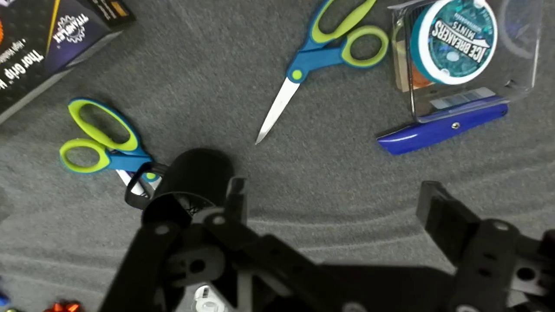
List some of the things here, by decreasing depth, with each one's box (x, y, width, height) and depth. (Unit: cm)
- blue and green scissors: [59, 98, 100, 84]; 37.7 cm
- blue utility knife: [377, 104, 131, 51]; 36.6 cm
- blue and green scissors: [256, 0, 133, 144]; 32.5 cm
- black mug: [125, 148, 109, 79]; 31.3 cm
- clear plastic container: [389, 0, 153, 123]; 30.5 cm
- round mint container: [410, 0, 88, 85]; 28.0 cm

